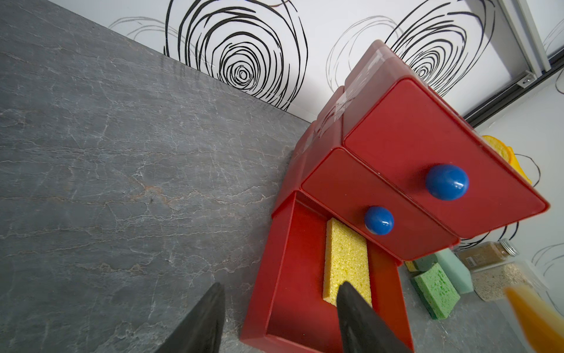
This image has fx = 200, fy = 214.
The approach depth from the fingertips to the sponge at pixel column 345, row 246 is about 17.1 cm.
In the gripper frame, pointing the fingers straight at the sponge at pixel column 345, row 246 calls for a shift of 10.4 cm right and 14.5 cm down.
